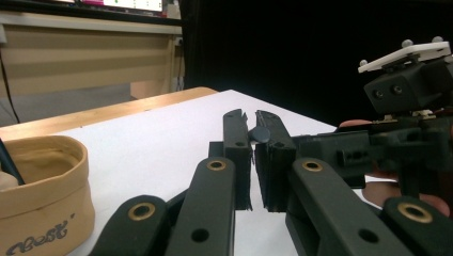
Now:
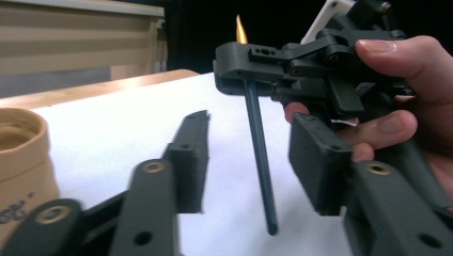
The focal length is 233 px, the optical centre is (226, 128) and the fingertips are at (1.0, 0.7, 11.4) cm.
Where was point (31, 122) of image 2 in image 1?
[73, 148]
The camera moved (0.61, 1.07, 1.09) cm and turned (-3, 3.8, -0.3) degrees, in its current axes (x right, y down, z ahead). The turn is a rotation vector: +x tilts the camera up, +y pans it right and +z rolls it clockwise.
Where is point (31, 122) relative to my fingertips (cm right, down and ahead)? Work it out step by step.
Match in image 1: (73, 148)
Lens distortion: small
Corrected for the turn = (73, 148) rotated by (3, -3.8, 0.3) degrees = (50, 136)
Shift in x = 50 - 31 = 19 px
Pixels from centre = 50 - 226 = -176 px
Depth = (focal length * move right - pixels from centre * move ahead) / shift = (233 * 0.61 - (-176) * 1.09) / 19 = (142.13 - (-191.84)) / 19 = 333.97 / 19 = 17.6 cm
Right of the camera ≈ -14.9 cm
Down from the camera ≈ -0.5 cm
Offset = (right, down, depth) - fingertips = (-14.9, -0.5, 17.6) - (1.0, 0.7, 11.4) = (-15.9, -1.2, 6.2) cm
Between the fingers? no
